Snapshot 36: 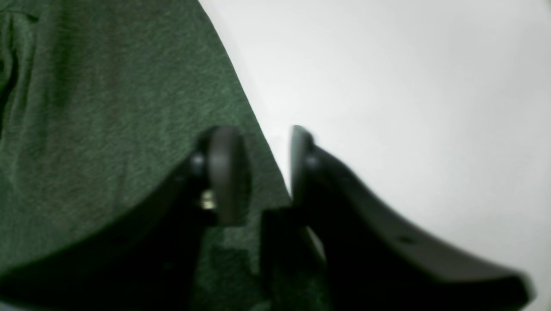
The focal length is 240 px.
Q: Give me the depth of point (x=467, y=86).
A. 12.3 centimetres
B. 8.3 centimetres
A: A. 12.3 centimetres
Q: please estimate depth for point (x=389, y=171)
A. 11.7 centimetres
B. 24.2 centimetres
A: A. 11.7 centimetres
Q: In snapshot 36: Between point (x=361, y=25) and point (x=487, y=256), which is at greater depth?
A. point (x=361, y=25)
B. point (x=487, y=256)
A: A. point (x=361, y=25)
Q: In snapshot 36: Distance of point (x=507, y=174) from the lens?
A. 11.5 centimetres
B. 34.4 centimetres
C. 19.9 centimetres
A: A. 11.5 centimetres
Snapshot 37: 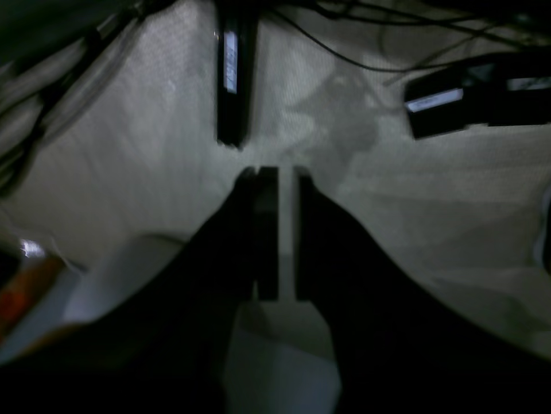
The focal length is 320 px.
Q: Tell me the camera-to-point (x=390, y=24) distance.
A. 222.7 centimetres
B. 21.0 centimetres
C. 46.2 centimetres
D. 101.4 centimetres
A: C. 46.2 centimetres
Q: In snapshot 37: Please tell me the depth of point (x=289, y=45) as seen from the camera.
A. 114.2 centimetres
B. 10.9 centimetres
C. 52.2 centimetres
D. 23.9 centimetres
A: C. 52.2 centimetres
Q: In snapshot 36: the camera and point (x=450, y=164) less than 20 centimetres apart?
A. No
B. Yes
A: B. Yes
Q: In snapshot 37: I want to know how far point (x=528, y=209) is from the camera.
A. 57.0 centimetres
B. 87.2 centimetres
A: A. 57.0 centimetres
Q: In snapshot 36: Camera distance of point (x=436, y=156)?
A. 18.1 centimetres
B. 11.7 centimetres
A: B. 11.7 centimetres
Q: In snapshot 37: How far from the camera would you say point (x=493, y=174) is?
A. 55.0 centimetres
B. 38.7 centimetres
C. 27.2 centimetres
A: A. 55.0 centimetres
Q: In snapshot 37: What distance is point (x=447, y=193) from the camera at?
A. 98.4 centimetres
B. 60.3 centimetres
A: B. 60.3 centimetres
